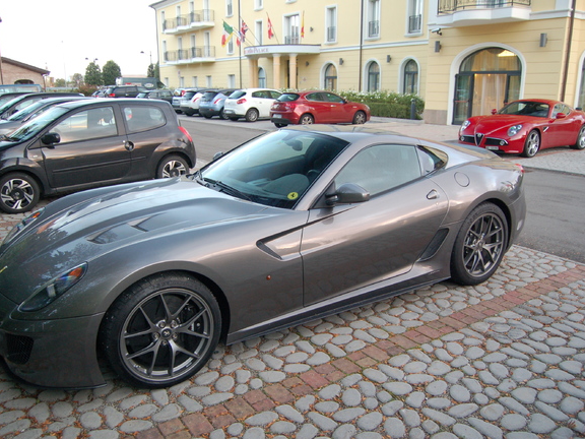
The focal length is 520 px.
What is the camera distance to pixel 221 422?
2.85 m

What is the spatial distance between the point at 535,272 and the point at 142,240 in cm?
392

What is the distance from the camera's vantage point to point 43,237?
3.52 m

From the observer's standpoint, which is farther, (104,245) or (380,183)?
(380,183)

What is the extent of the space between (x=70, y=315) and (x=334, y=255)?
5.74 feet

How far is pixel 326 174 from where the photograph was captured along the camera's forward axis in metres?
3.83

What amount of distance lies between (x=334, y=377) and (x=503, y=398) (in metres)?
1.00

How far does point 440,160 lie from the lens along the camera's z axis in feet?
15.2

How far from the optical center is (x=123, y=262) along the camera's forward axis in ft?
9.63

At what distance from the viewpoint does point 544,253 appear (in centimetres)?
580

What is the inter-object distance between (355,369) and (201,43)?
5223 centimetres

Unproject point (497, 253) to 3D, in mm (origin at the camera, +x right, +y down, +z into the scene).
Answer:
(1908, 317, 4898)

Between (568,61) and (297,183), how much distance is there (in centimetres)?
1941

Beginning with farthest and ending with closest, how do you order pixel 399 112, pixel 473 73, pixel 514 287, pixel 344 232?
pixel 399 112
pixel 473 73
pixel 514 287
pixel 344 232

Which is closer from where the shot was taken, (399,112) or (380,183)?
(380,183)

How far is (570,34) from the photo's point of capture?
1913cm

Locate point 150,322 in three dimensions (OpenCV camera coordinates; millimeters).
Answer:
(-832, 605, 3039)

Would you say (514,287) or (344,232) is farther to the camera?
(514,287)

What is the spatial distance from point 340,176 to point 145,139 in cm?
533

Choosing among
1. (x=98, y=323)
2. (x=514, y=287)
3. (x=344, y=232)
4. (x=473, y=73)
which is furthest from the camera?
(x=473, y=73)

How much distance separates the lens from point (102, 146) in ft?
25.9

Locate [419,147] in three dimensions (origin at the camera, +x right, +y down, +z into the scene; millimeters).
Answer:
(1109, -623, 4556)

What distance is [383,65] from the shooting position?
3152cm
